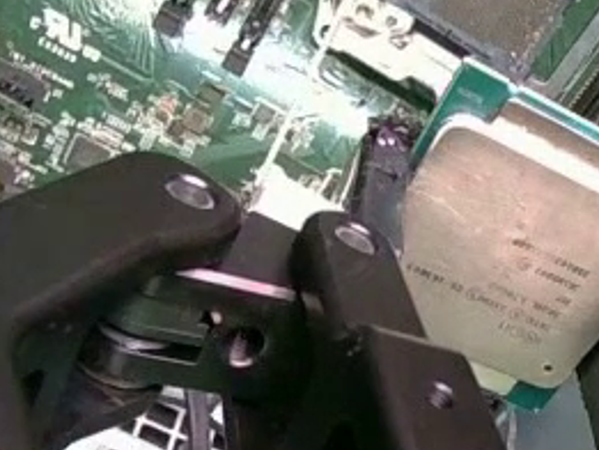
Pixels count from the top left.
**Question:** Please tell me the depth of the cpu at (533, 242) as seen from the camera. Reply in plain English.
**Answer:** Roughly 0.143 m from the viewpoint.

**Question:** Please tell me the depth of the spot at (499, 336) as seen from the camera. Reply in plain English.
**Answer:** Looks like 0.152 m.

**Question:** Looking at this photo, what's the depth of the spot at (519, 299)? Reply in plain English.
**Answer:** The depth is 0.148 m.

**Question:** Between the spot at (79, 430) and the spot at (579, 272), which is further from where the shot was taken? Reply in plain English.
**Answer:** The spot at (579, 272) is deeper.

**Question:** Quick one: the spot at (129, 200) or the spot at (540, 276), which is farther out from the camera? Reply in plain English.
**Answer:** Looks like the spot at (540, 276).

**Question:** What is the depth value of the spot at (593, 152)? Reply in plain English.
**Answer:** Close to 0.142 m.

**Question:** Using depth, how far is the spot at (129, 200) from the cpu at (533, 242)? Reply in plain English.
**Answer:** I'd say 0.068 m.

